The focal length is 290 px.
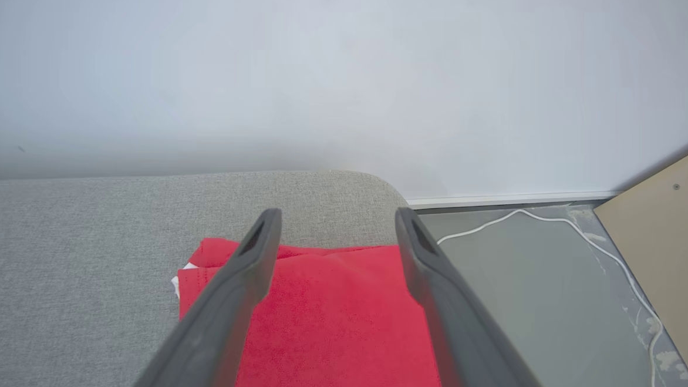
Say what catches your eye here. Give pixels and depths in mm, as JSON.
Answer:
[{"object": "folded red garment", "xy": [335, 327], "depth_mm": 207}]

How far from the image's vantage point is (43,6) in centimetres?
20.0

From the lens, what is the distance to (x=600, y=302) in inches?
28.00

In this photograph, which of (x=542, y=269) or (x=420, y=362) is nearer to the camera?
(x=420, y=362)

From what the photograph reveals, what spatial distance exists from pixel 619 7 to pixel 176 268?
51.4cm

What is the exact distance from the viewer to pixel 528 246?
2.461 ft

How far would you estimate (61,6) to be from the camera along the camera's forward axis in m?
0.203

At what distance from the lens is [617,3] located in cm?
28.0

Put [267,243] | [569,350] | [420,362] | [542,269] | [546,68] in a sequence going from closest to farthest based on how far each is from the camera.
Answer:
1. [267,243]
2. [420,362]
3. [546,68]
4. [569,350]
5. [542,269]

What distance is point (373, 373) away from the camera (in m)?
0.201

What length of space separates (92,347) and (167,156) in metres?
0.229

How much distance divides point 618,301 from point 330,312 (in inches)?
35.86

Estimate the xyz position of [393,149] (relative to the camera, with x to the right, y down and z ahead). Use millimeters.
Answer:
(70, -64, 413)

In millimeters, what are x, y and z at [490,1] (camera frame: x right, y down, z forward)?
(133, -175, 250)

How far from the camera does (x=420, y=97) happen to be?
336 millimetres

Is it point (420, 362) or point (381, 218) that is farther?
point (381, 218)

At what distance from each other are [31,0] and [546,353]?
951mm

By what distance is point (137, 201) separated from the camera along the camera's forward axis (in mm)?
270
